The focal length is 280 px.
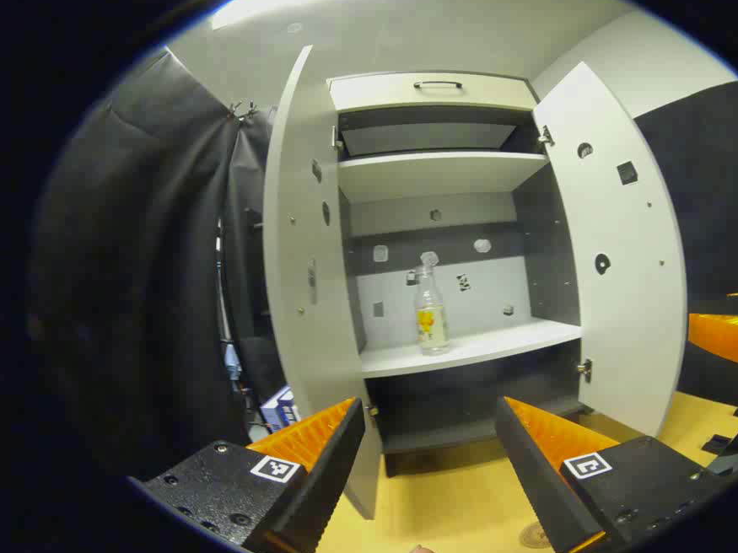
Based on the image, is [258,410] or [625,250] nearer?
[625,250]

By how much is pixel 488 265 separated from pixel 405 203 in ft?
1.021

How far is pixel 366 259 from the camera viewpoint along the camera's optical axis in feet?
2.432

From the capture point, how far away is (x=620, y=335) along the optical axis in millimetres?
293

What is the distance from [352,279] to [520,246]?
0.487 meters

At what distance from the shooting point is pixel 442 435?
46.1 centimetres

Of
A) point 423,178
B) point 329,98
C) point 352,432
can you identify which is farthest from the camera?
point 423,178

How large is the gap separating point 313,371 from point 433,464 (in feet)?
1.832

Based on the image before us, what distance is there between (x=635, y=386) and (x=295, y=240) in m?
0.557

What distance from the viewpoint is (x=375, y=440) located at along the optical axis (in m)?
0.427

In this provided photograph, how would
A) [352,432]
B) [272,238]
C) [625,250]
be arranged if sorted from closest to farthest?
[352,432], [272,238], [625,250]

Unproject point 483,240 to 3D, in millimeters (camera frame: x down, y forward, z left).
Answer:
(-118, 703, -319)

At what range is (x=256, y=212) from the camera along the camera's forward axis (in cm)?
82.8

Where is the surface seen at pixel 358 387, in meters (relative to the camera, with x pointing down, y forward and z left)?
(0.196, 0.392, 0.024)

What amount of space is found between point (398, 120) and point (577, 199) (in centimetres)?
45.0

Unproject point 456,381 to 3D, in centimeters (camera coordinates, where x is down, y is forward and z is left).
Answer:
(34.3, 68.5, -23.8)

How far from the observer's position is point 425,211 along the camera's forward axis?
2.407 feet

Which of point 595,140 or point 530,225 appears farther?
point 530,225

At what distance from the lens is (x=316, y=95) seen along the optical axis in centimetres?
31.8

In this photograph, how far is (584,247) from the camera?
15.00 inches

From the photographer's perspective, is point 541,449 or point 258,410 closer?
point 541,449

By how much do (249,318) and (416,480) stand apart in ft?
2.301

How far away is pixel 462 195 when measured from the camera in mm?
722
